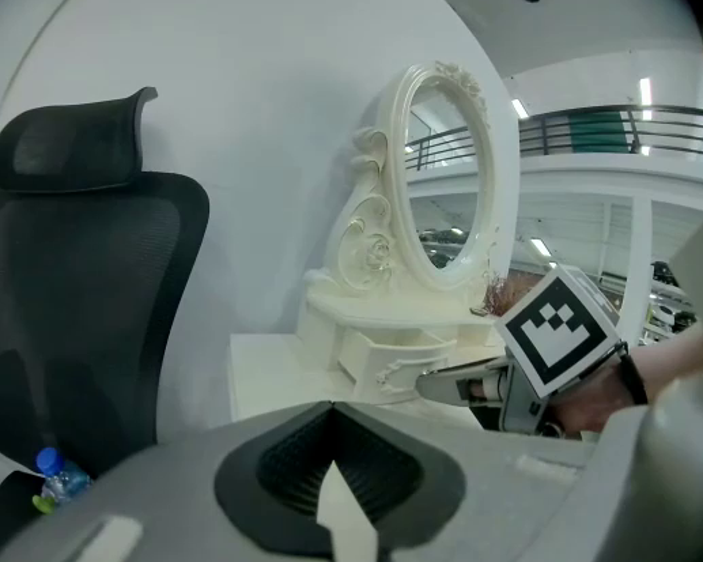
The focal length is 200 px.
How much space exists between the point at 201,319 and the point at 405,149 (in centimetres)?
54.1

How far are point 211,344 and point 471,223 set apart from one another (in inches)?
33.01

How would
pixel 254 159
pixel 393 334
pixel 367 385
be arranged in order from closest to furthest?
pixel 367 385 → pixel 393 334 → pixel 254 159

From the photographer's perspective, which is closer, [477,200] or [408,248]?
[408,248]

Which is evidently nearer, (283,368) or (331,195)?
(283,368)

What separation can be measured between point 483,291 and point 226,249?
803mm

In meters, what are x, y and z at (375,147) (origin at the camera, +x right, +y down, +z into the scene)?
(0.050, -0.252, 0.358)

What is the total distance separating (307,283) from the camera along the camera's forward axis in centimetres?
35.7

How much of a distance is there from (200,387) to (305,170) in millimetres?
496

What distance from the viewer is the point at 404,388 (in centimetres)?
23.0

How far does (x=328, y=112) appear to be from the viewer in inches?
15.27

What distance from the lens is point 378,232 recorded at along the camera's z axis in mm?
402

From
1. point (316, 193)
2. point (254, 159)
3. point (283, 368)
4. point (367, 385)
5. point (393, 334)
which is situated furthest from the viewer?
point (316, 193)

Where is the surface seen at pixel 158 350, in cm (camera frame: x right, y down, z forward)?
(-23.6, 8.2, 18.0)

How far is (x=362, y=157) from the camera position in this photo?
35.5 centimetres

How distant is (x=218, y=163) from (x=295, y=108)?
7.85 inches

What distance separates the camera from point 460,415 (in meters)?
0.221

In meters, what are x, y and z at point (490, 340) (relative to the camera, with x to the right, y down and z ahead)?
(0.448, 0.182, 0.586)

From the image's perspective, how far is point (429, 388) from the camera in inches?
7.92

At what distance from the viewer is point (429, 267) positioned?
48.7 centimetres

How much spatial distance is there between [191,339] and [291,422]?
14.50 inches

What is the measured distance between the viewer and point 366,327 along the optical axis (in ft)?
0.855

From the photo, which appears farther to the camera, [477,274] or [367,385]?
[477,274]
